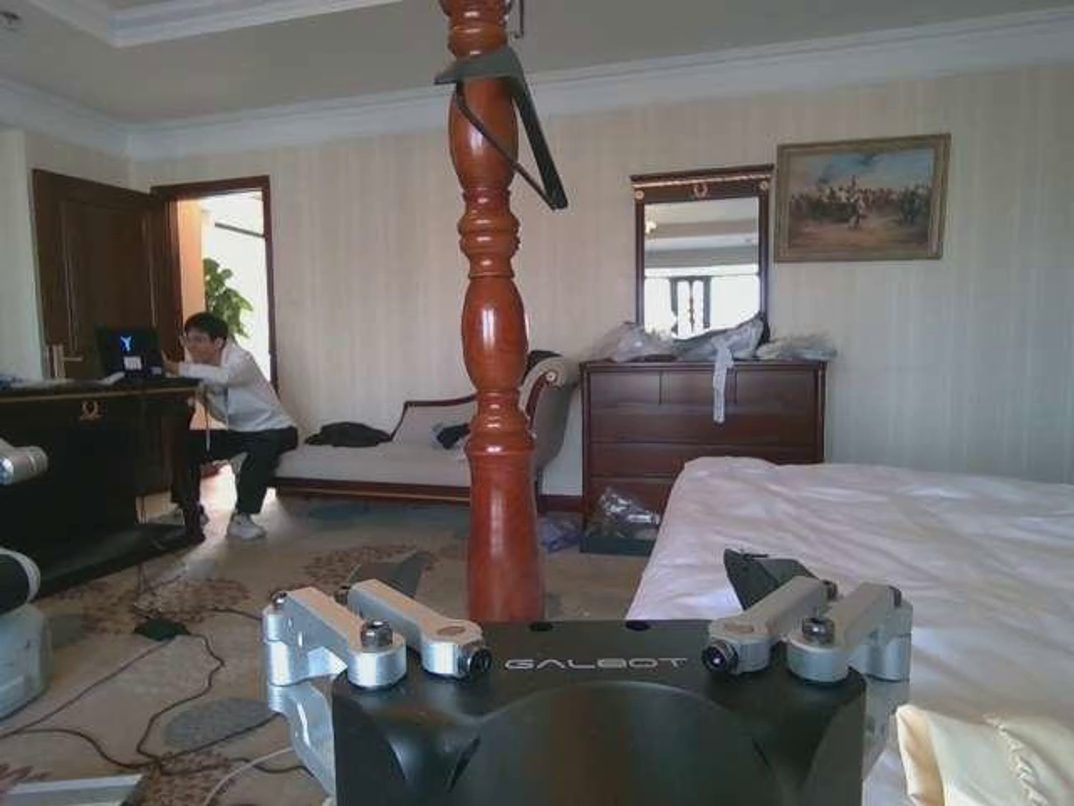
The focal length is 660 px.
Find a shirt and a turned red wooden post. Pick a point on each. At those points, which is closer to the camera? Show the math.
Shirt: at (240, 398), depth ≈ 352.7 cm
Turned red wooden post: at (505, 583), depth ≈ 79.5 cm
Compare the depths: 79.5 < 352.7
Answer: turned red wooden post
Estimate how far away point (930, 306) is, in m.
3.376
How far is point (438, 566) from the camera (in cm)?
292.0
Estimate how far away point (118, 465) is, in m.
3.010
